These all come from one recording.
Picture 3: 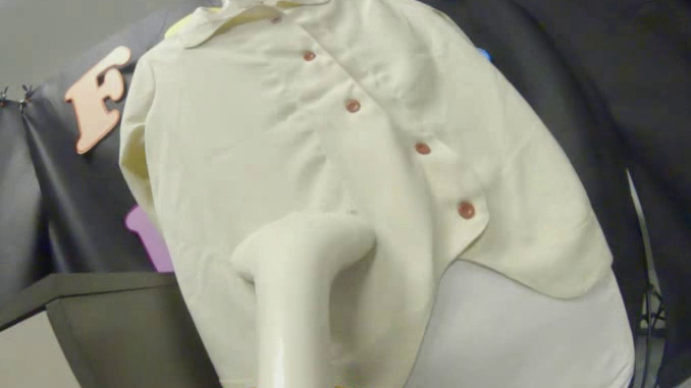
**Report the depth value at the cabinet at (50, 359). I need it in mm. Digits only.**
112

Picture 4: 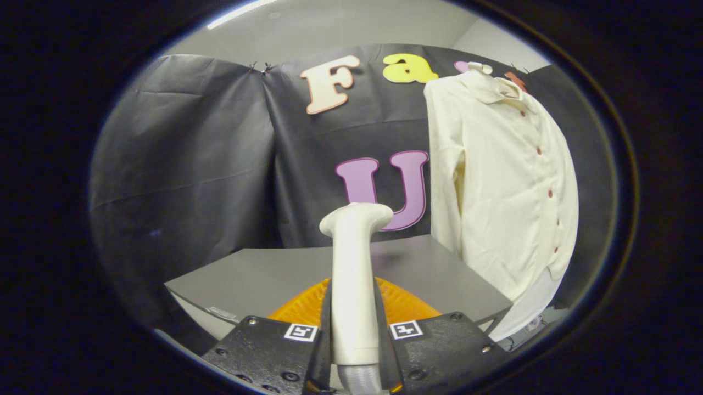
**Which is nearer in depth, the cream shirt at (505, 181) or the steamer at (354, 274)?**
steamer

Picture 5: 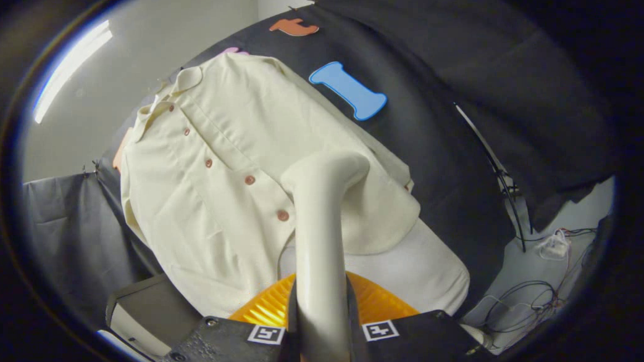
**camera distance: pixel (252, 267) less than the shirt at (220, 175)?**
Yes.

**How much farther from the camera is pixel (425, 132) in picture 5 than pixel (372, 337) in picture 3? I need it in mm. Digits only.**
377

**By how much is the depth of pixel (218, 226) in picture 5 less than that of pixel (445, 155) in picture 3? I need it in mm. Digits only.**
53

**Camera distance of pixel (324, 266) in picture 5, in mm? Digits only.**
115

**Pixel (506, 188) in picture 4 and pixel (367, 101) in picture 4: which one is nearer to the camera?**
pixel (506, 188) in picture 4

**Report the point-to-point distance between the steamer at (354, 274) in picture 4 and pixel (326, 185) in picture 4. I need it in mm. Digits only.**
541

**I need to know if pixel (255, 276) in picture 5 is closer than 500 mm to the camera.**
Yes.

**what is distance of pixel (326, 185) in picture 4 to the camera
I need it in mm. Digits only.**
633

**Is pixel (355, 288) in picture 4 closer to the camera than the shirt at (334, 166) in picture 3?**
Yes.

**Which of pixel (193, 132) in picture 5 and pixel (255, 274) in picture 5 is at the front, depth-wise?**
pixel (255, 274) in picture 5

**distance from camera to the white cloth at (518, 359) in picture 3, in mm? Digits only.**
220

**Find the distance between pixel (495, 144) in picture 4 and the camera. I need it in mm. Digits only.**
223

